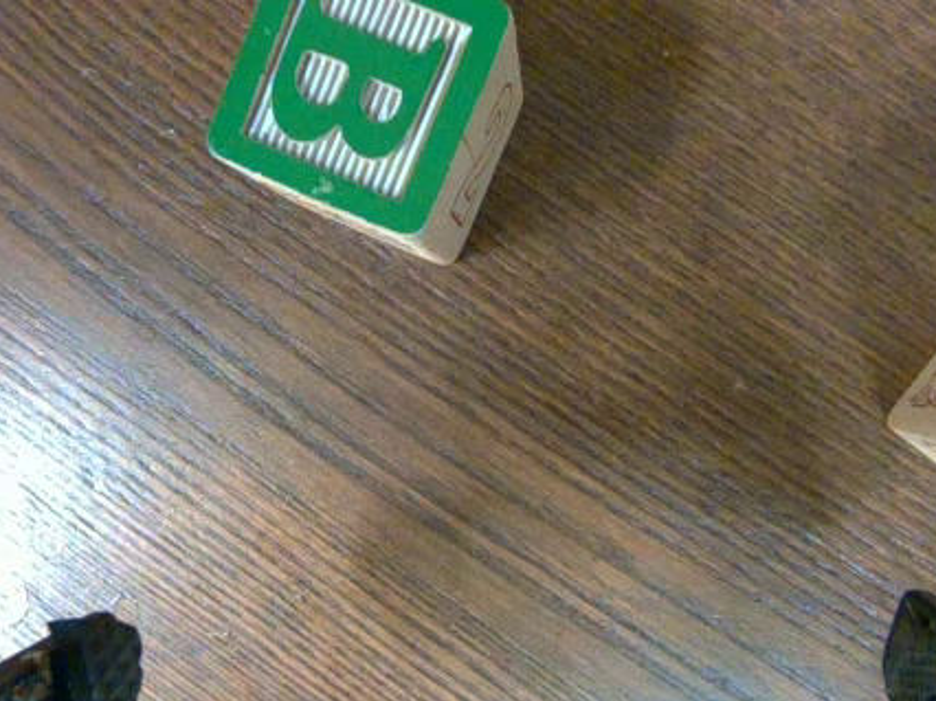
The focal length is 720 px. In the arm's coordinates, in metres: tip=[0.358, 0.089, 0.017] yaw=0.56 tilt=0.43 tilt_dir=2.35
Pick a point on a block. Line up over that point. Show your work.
Block: pixel (374, 97)
Going straight down, the gripper lands at: (502, 593)
Gap right in the picture ≈ -0.013 m
Gap up in the picture ≈ 0.070 m
Picture right, in the arm's axes = (cos(yaw), sin(yaw)) = (cos(0.56), sin(0.56)) = (0.847, 0.531)
Picture up, in the arm's axes = (-sin(yaw), cos(yaw)) = (-0.531, 0.847)
Move = gap right × picture right + gap up × picture up = -0.013 × (0.847, 0.531) + 0.070 × (-0.531, 0.847) = (-0.048, 0.052) m
Target = tip + move = (0.358, 0.089) + (-0.048, 0.052) = (0.310, 0.141) m
Distance to move = √((-0.048)² + 0.052²) = 0.071 m
Already lined up (within 0.02 m)? 0.071 ≥ 0.02, so no
